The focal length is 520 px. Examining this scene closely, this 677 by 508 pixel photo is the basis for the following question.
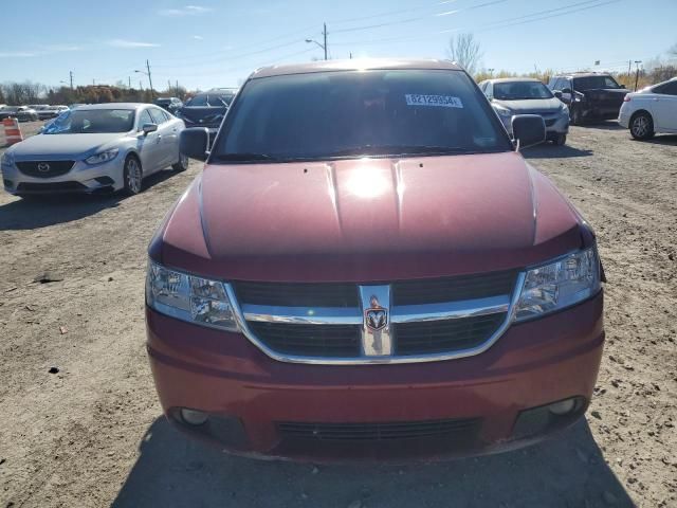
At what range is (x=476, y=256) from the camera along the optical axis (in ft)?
5.85

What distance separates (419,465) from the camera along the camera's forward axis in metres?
2.24

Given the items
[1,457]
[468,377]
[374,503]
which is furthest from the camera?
[1,457]

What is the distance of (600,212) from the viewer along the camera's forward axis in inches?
249

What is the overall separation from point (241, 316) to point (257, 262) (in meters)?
0.20

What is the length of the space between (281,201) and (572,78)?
1866cm

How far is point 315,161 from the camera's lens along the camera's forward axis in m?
2.70

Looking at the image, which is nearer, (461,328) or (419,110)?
(461,328)

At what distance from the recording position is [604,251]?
4871mm

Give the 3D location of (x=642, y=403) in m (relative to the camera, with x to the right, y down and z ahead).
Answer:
(1.53, 0.75, 2.62)

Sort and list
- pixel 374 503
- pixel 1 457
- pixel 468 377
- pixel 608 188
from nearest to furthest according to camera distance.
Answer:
pixel 468 377
pixel 374 503
pixel 1 457
pixel 608 188

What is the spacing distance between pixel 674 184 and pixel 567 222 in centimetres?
711

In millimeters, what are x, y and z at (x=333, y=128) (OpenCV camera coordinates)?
(-27, -717, 2967)

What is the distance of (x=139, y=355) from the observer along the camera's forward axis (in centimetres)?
332

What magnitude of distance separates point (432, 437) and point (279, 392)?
1.88 ft

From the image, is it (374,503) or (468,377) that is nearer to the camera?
(468,377)

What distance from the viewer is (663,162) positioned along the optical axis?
9.80 m

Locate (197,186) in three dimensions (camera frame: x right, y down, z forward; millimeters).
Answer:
(-695, -330, 2551)

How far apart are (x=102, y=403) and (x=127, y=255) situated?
287 cm

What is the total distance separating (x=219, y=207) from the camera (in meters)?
2.21

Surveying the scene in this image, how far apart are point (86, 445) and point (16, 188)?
22.3 feet

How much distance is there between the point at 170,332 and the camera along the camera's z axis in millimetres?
1906

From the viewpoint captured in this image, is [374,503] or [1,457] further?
[1,457]
